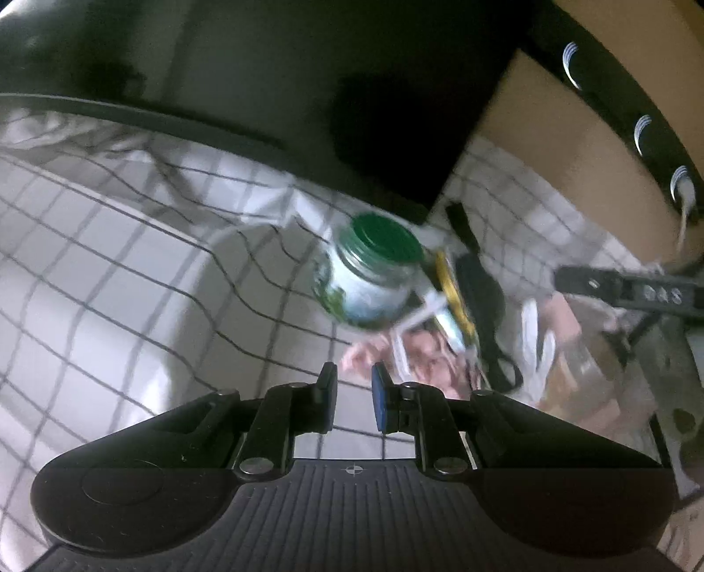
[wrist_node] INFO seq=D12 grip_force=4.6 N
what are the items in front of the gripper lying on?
They're on a white cloth with a dark grid pattern.
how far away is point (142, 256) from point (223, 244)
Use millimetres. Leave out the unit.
63
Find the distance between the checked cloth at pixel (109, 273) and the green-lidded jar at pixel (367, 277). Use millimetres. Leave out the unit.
187
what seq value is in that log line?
The seq value is D12.
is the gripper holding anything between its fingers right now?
No, there's nothing between the fingers.
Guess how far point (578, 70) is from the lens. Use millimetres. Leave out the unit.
267
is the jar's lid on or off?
On, jar is closed.
